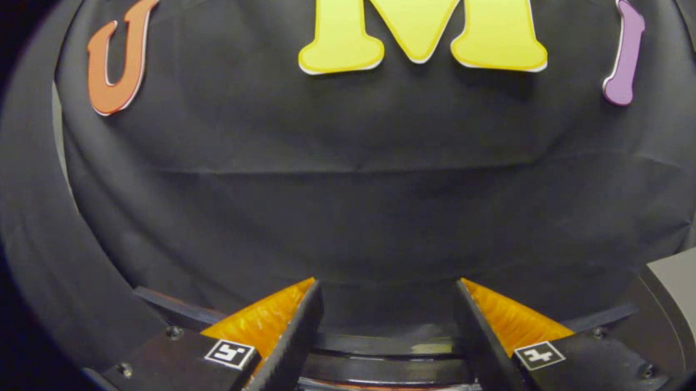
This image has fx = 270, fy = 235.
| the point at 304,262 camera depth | 587 mm |
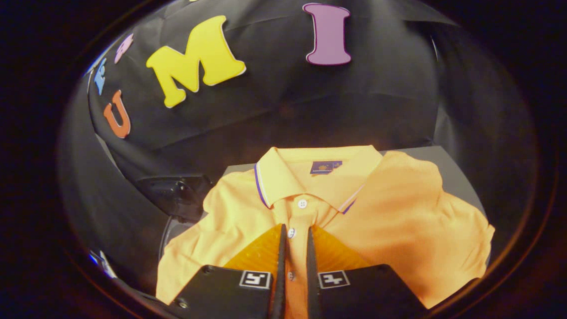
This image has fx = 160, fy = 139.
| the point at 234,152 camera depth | 680 mm |
